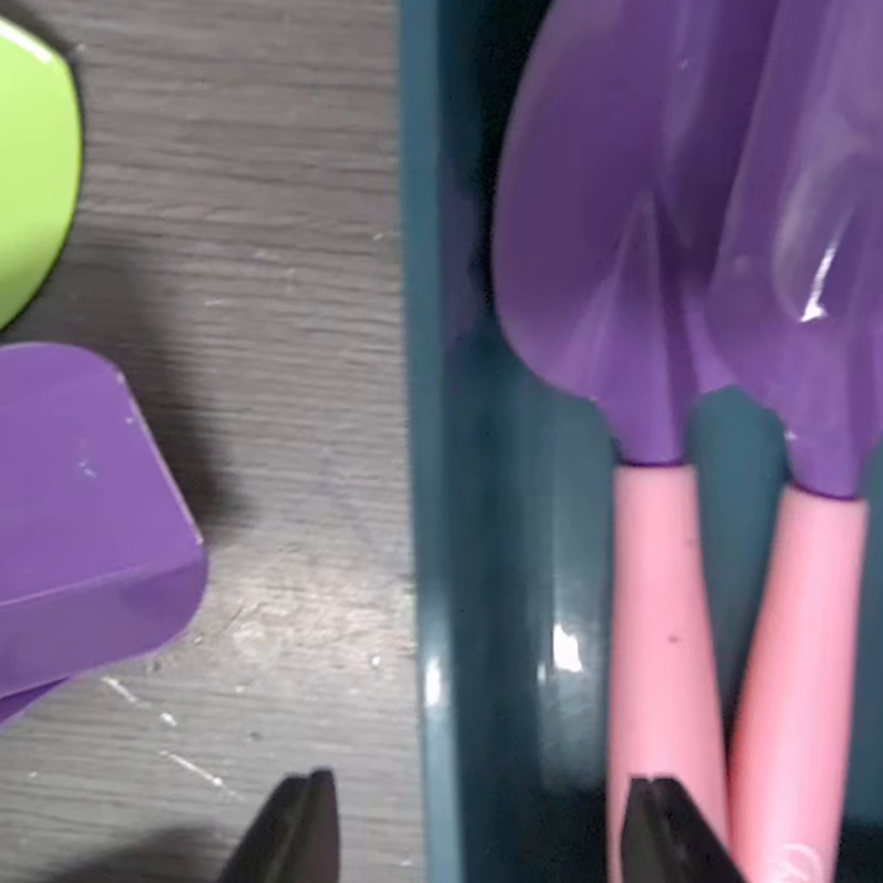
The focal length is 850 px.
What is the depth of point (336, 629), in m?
0.198
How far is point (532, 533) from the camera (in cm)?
18.8
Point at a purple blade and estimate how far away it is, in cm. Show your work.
Location: (629, 121)
Endpoints: (511, 122), (737, 152)
Apparent size = sqrt((737 - 511)^2 + (152 - 122)^2) = 228 px
Physical size ≈ 4.1 cm
Distance from the camera = focal length * physical size / apparent size = 850 * 4.1 / 228 = 15.3 cm
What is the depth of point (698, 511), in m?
0.171
